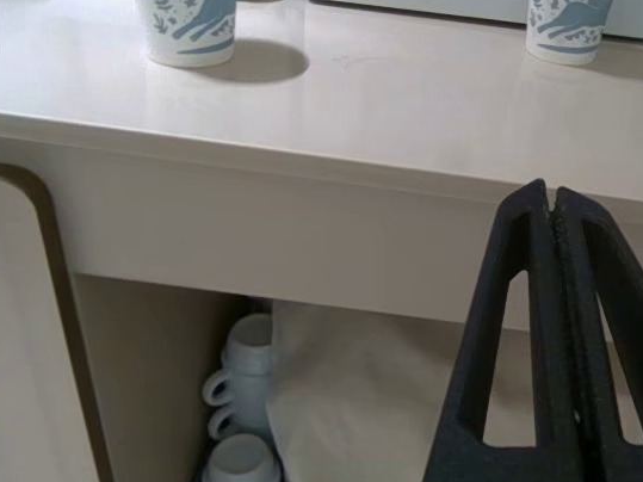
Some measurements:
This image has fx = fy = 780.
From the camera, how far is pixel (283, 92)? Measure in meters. 0.481 meters
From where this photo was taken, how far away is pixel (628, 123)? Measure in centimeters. 46.7 centimeters
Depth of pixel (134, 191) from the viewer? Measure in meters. 0.460 meters
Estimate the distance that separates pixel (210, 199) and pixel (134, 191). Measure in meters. 0.043 meters
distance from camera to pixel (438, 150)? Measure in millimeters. 426 millimeters
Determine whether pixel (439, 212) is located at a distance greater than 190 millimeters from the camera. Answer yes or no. yes
